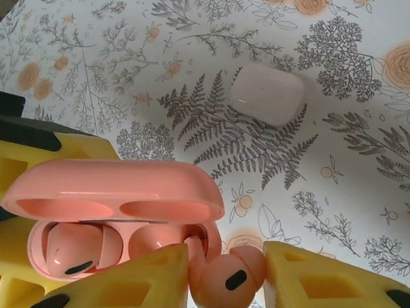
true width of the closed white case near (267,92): 5.7 cm
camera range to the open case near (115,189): 8.1 cm
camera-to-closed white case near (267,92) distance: 25.7 cm
